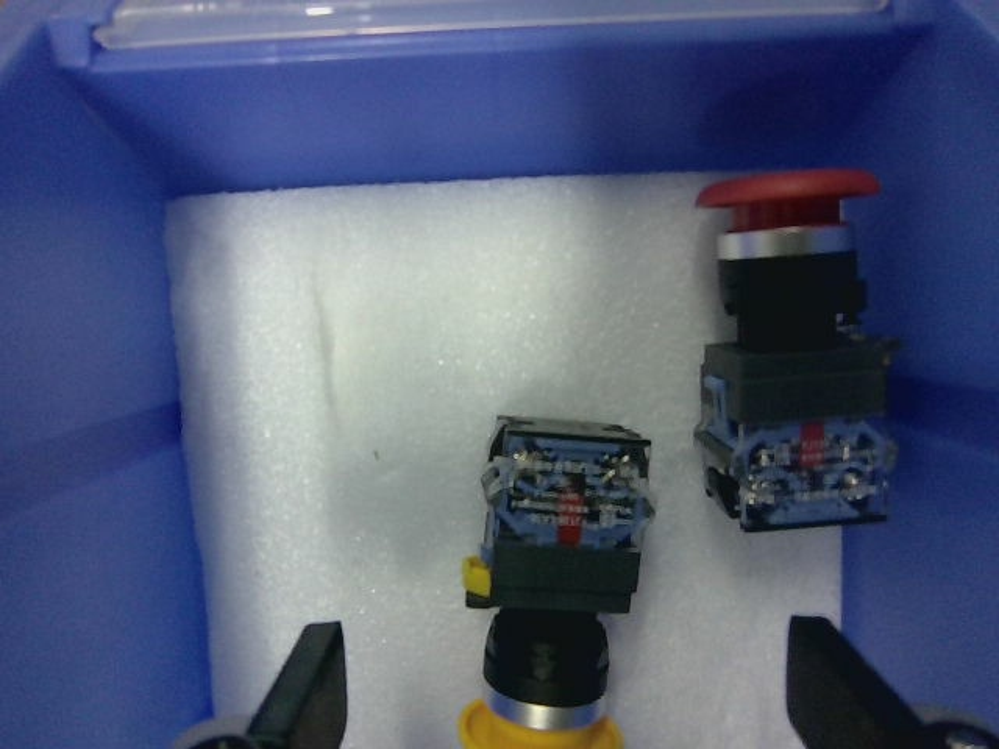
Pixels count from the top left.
Question: What is the projected distance from the fingertips to the red-capped button along the approach direction?
Answer: ~0.8 centimeters

Question: tell me up or down in the wrist image to point at the red-capped button
Answer: up

Question: Which direction, left or right, aligns the end effector with the red-capped button?
Answer: right

